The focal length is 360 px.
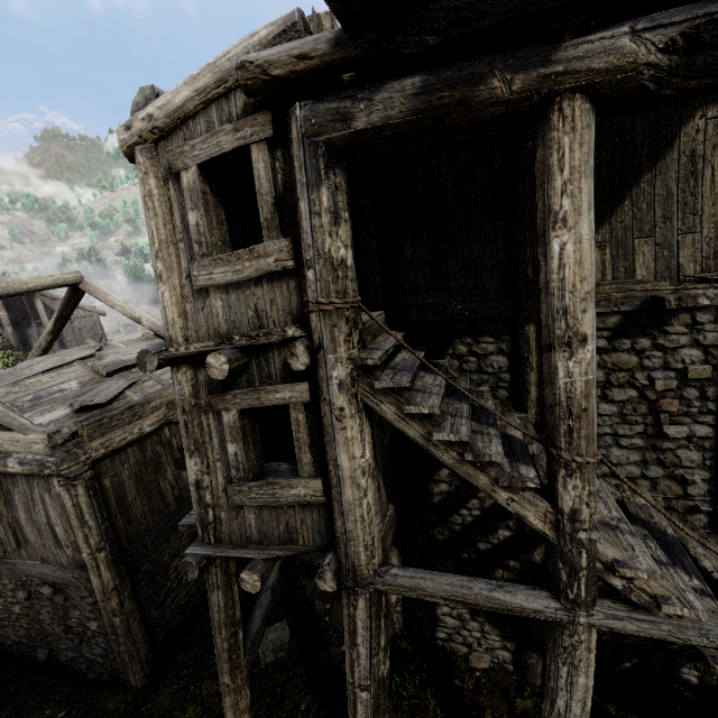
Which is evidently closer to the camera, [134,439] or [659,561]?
[659,561]

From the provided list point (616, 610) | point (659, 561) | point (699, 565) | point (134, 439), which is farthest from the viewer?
point (134, 439)

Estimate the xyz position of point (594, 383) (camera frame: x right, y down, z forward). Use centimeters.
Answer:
(211, 22, 322)

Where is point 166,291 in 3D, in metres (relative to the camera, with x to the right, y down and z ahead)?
(-2.37, -0.83, 4.41)

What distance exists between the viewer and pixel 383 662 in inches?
180

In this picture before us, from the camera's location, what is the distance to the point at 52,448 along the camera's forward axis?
22.1 ft

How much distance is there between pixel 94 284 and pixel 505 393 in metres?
12.3

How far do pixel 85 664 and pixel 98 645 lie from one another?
31.4 inches

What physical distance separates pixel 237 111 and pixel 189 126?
2.05ft

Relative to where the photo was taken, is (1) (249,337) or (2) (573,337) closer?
(2) (573,337)

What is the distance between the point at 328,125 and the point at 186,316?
2.75m

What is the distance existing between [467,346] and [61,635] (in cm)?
1068

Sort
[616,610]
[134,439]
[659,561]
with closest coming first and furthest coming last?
1. [616,610]
2. [659,561]
3. [134,439]

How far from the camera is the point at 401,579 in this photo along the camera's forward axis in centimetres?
418

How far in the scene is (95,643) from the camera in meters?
7.58

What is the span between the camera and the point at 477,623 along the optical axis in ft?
21.5

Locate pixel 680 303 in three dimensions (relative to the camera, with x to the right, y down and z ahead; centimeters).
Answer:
(391, -67, 436)

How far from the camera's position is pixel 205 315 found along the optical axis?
4.43m

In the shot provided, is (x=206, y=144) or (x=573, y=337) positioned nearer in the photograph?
(x=573, y=337)

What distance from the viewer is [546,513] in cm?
359

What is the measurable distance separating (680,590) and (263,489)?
452cm

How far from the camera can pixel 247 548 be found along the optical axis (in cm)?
484

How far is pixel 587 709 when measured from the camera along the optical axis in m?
3.86
